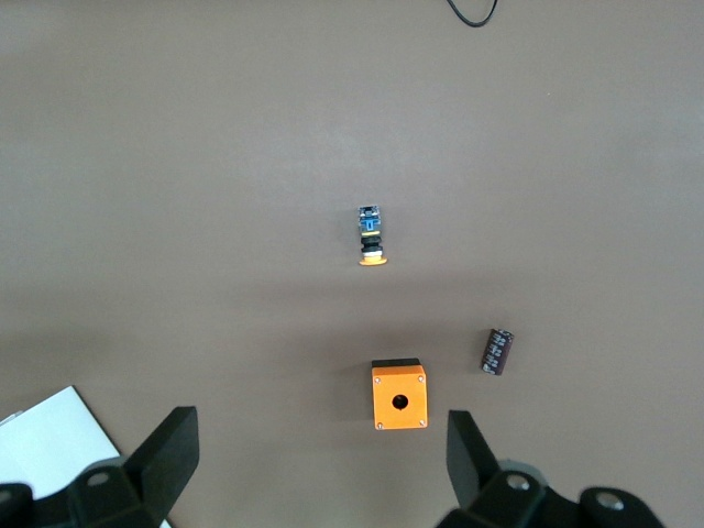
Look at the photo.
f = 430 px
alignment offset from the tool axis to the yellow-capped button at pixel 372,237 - right 1.5 inches, then up 2.0 inches
